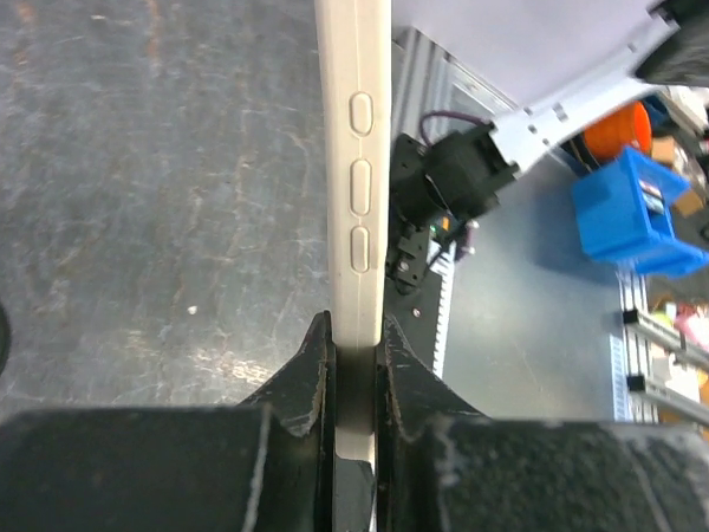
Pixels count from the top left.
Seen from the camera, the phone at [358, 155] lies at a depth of 8.4 cm.
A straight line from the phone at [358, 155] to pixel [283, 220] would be 39.7 cm long.
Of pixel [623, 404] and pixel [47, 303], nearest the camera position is pixel [47, 303].
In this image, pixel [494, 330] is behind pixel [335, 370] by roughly 48.2 cm.
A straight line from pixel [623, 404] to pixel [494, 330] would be 28.6 cm long.
